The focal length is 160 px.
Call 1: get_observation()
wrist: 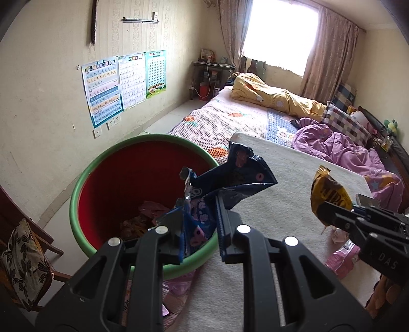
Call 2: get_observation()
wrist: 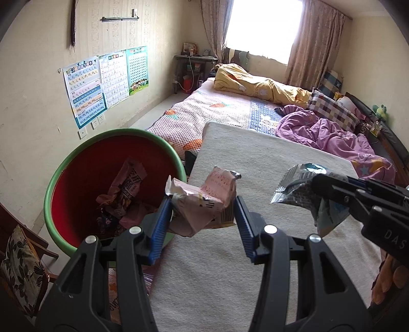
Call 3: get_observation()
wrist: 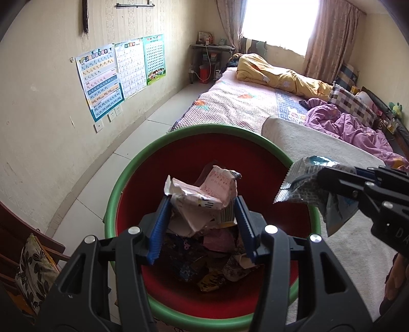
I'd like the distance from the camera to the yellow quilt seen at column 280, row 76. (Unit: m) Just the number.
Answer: 1.38
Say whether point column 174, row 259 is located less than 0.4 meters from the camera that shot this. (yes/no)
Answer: yes
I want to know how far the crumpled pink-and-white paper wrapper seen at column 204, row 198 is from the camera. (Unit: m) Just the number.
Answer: 0.10
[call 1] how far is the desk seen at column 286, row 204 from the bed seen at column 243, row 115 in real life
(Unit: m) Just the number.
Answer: 1.20
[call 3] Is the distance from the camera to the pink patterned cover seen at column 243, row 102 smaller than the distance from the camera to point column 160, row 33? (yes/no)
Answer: yes
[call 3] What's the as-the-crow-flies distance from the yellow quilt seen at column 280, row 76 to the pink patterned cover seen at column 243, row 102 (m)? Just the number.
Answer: 0.75
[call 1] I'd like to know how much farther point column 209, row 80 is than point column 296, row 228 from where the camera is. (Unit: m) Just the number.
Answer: 2.39
